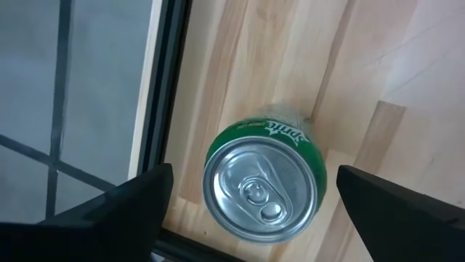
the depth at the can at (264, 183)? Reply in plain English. Depth: 10.5 cm.
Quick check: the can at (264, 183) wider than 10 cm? No
